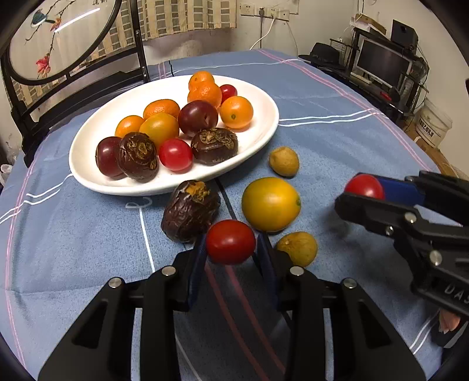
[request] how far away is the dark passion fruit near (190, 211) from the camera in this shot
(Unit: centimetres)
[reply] Approx. 9.8 cm.
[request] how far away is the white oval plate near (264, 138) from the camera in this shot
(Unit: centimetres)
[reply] Approx. 14.4 cm.
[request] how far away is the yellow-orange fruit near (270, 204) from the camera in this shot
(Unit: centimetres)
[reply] Approx. 10.8 cm.
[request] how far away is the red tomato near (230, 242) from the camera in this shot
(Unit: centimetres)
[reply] Approx. 10.1 cm.
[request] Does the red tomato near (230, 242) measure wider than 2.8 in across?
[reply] No.
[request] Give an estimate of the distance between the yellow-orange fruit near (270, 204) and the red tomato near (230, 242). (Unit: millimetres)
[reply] Approx. 33 mm.
